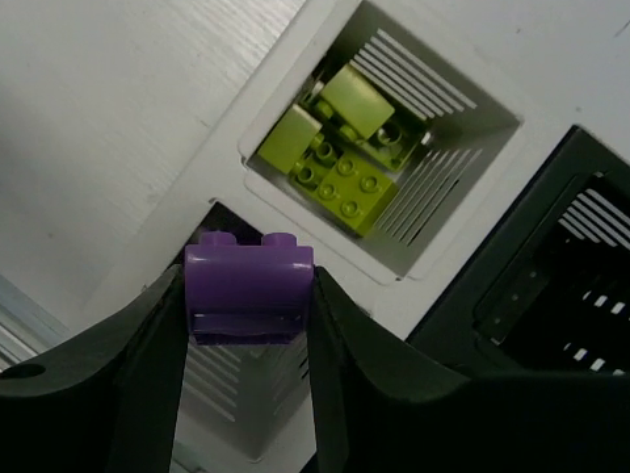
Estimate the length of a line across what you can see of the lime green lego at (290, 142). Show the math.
True span ≈ 3.2 cm
Endpoints: (272, 166), (311, 117)
Span in the image = √((311 - 272)² + (166 - 117)²) = 63 px
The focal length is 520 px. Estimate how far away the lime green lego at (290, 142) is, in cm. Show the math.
Distance from the camera = focal length × true span / span in the image = 520 × 3.2 / 63 = 26.4 cm
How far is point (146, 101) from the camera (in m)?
0.314
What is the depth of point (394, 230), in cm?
24.2
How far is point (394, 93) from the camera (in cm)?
25.9
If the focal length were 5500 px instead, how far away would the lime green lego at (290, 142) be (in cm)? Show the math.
Distance from the camera = focal length × true span / span in the image = 5500 × 3.2 / 63 = 279.4 cm
